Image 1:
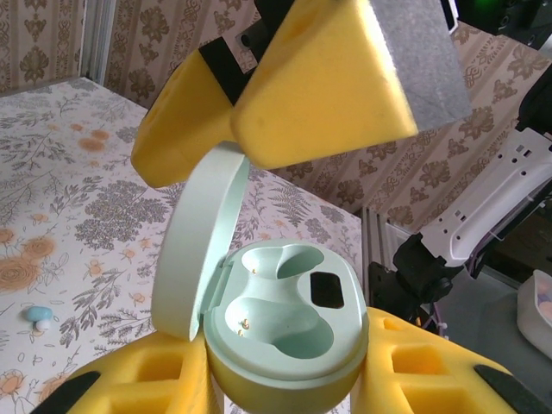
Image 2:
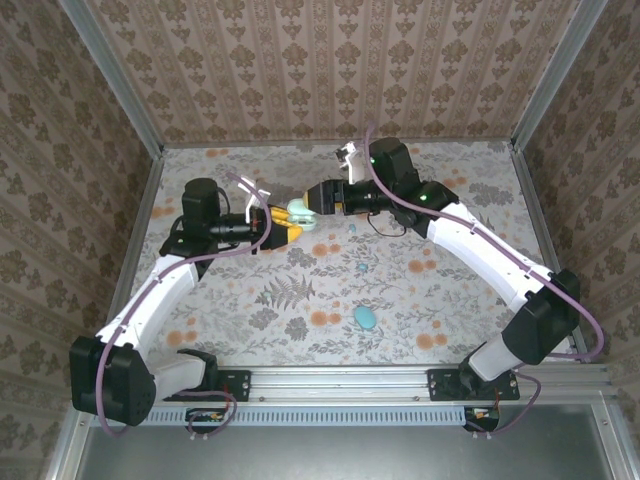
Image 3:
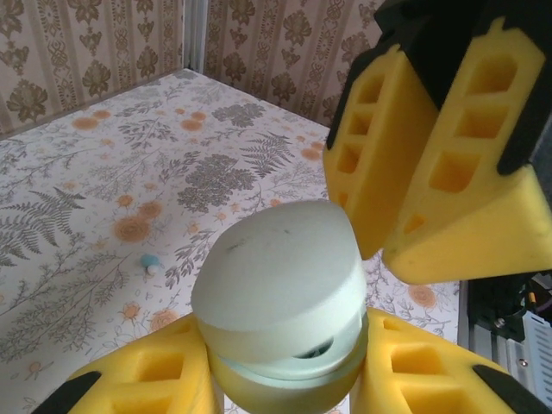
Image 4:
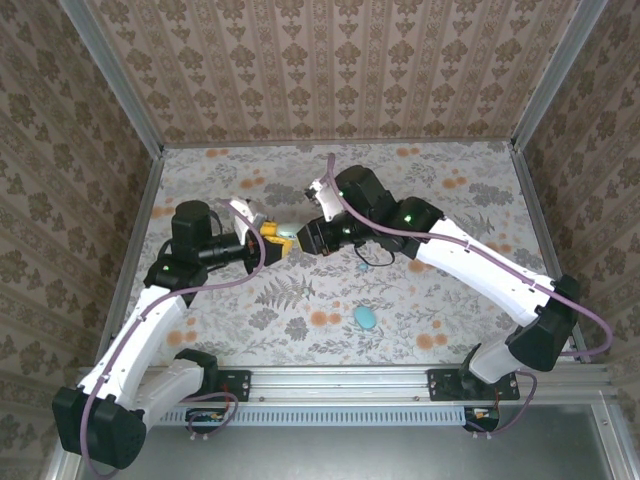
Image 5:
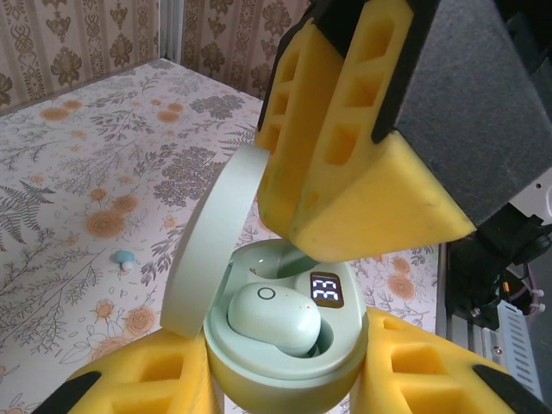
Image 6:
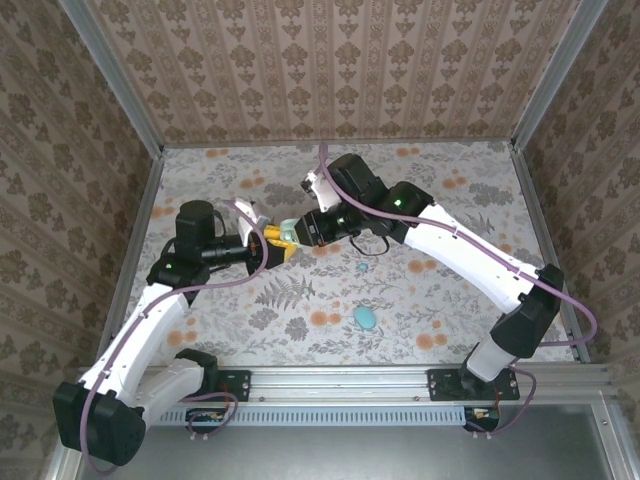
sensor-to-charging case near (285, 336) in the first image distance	0.07 m.
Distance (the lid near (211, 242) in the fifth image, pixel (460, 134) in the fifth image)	0.05 m.
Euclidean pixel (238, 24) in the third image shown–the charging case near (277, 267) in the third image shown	0.85 m.
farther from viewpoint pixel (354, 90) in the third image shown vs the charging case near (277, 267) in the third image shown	Pixel (354, 90) in the third image shown.
